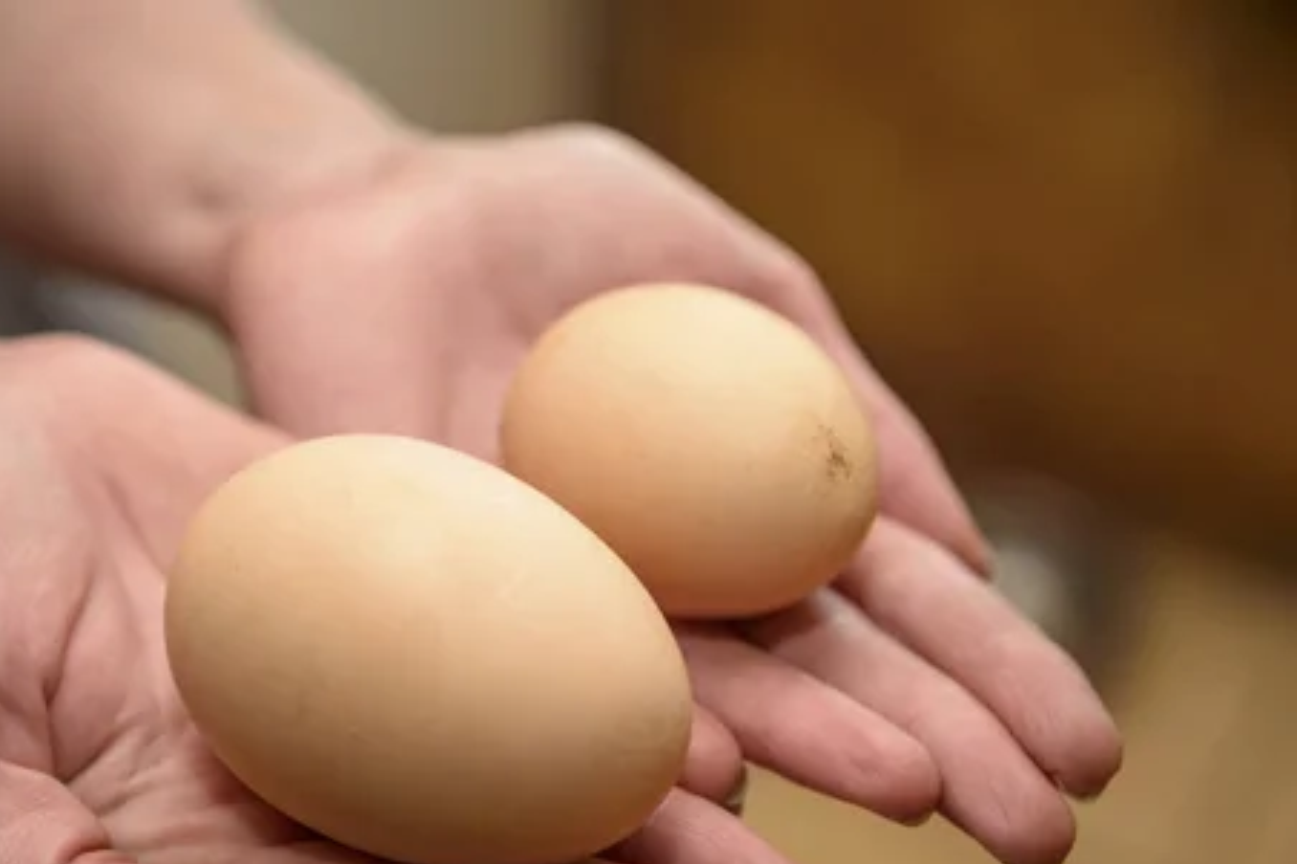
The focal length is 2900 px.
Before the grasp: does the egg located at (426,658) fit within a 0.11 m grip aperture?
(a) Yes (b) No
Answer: (a) Yes
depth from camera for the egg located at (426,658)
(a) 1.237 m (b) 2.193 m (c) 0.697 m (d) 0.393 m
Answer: (d) 0.393 m
